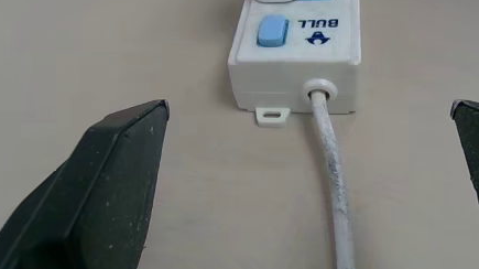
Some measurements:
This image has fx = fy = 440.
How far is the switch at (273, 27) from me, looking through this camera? 18.5cm.
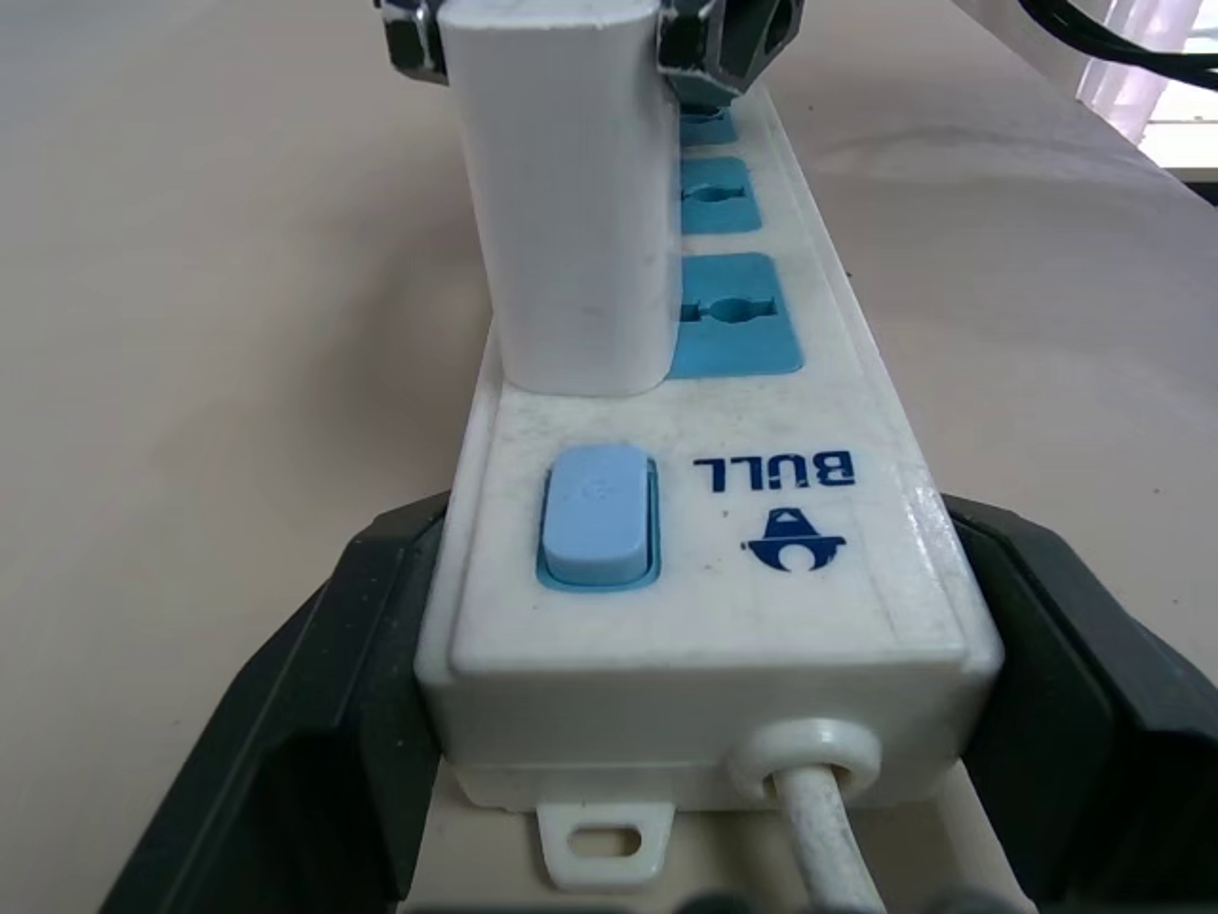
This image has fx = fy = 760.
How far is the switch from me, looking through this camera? 8.0cm.
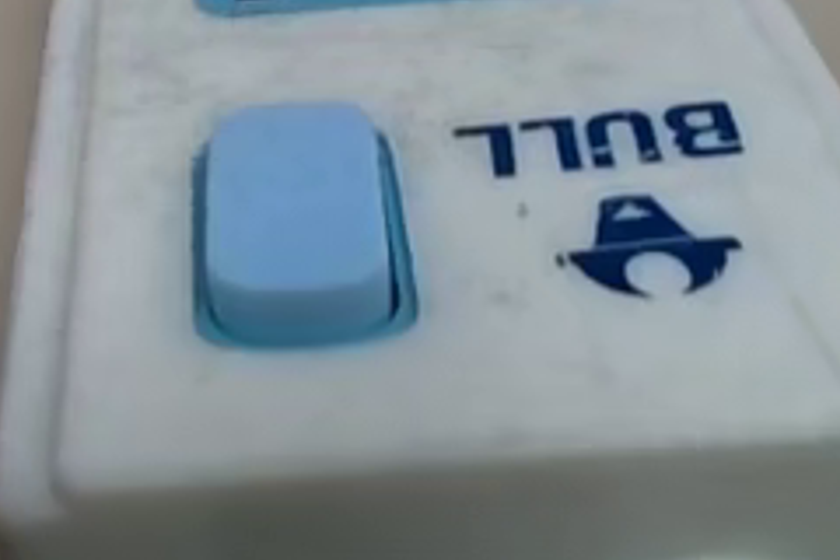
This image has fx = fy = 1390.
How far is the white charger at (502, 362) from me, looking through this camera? 7.1cm.
